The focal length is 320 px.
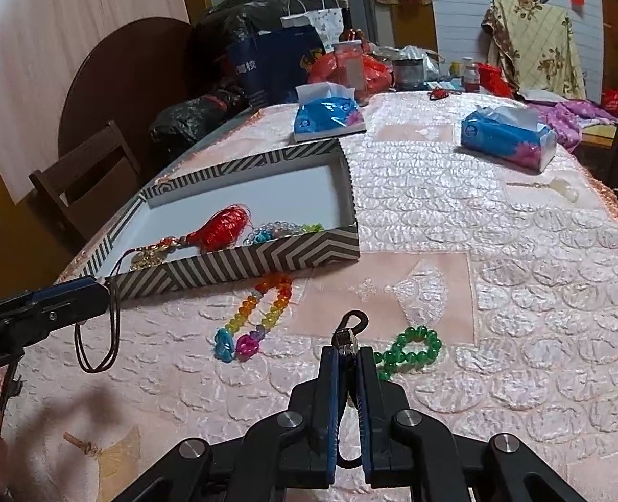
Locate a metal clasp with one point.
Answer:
(350, 328)

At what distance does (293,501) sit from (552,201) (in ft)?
1.248

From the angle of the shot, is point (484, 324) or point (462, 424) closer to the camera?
point (462, 424)

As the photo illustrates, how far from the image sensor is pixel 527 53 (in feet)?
5.931

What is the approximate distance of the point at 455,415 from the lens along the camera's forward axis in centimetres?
14.8

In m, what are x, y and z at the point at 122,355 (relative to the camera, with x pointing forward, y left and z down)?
(0.242, 0.175, 0.091)

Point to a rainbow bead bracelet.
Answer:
(260,313)

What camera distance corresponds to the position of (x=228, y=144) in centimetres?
66.2

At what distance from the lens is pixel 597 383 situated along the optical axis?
125mm

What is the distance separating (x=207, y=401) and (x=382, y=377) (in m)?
0.121

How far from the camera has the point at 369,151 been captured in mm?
466

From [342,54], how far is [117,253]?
0.673 meters

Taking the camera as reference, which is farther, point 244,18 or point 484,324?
point 244,18

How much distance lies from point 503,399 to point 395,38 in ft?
9.355

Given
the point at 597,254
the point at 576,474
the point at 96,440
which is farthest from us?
the point at 597,254

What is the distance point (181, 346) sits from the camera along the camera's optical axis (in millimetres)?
238

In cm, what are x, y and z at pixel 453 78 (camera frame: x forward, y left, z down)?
(87.5, -46.9, -59.9)

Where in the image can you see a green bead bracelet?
[411,346]

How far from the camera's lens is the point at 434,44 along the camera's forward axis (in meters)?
2.124

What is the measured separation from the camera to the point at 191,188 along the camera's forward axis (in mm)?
468
